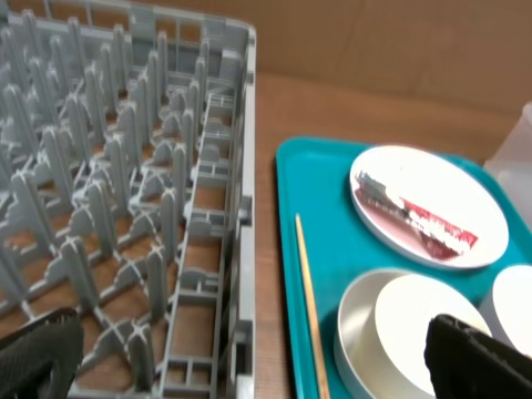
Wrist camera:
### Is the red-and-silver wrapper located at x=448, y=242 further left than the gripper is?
No

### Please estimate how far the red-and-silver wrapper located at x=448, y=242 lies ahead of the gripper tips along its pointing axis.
22.9 cm

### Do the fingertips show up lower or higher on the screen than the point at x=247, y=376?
Higher

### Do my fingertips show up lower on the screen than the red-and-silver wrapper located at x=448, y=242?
Yes

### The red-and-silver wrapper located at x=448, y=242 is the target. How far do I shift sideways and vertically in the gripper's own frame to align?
19.0 cm right, 12.0 cm down

